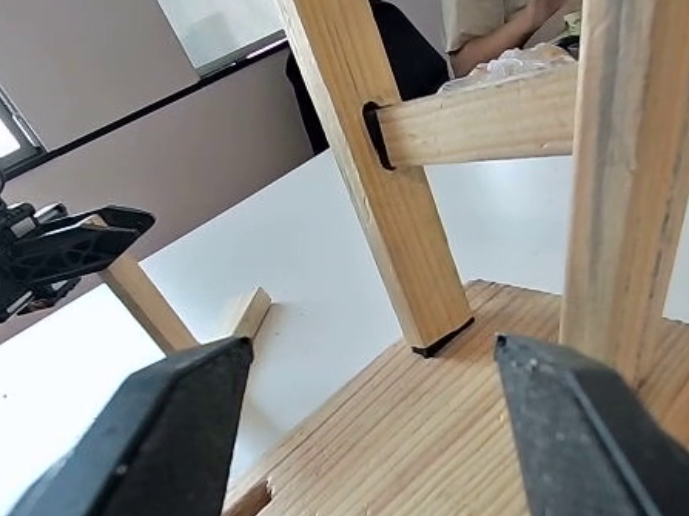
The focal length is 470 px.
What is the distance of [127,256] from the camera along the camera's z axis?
1.048 ft

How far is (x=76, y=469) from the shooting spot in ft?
0.20

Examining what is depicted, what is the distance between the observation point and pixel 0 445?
411 millimetres

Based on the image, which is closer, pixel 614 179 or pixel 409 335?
pixel 614 179

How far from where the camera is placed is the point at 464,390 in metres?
0.20

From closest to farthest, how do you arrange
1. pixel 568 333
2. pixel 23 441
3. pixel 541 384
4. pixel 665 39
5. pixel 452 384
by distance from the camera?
1. pixel 541 384
2. pixel 665 39
3. pixel 568 333
4. pixel 452 384
5. pixel 23 441

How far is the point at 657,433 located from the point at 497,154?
0.400 ft

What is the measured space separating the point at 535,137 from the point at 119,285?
0.27 m

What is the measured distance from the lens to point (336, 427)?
21.1cm

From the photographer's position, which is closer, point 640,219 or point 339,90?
point 640,219

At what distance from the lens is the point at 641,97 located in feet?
0.34

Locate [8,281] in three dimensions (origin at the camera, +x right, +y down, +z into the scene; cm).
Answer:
(-19.6, 1.5, 29.5)

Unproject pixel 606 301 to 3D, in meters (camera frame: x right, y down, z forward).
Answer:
(0.076, 0.012, 0.129)

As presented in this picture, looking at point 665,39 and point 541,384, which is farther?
point 665,39

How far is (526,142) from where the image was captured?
5.92 inches

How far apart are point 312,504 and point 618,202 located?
6.02 inches

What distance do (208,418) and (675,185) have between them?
0.13m

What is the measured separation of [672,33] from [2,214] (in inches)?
13.53

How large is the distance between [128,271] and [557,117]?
27.1 centimetres

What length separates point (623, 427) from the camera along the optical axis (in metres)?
0.06

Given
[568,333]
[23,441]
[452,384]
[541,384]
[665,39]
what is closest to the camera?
[541,384]

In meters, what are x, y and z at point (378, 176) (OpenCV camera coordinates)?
(0.016, -0.036, 0.217)

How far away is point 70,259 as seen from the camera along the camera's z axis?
29.5 centimetres
